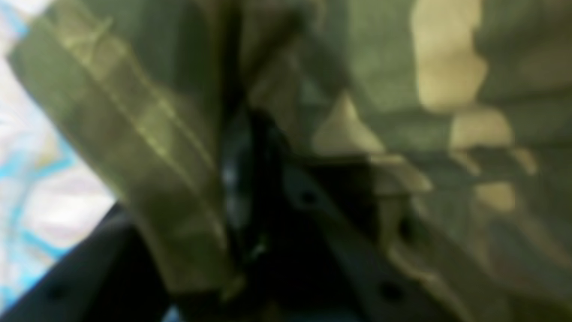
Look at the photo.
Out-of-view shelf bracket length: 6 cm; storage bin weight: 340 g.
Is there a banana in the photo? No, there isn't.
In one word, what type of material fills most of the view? Fabric
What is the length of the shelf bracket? 6 cm
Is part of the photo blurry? Yes, it is.
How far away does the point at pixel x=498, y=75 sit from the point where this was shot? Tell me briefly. 4.2 inches, roughly.
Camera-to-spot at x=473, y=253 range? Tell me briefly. 4.4 inches.
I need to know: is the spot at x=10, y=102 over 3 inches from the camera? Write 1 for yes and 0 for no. 1
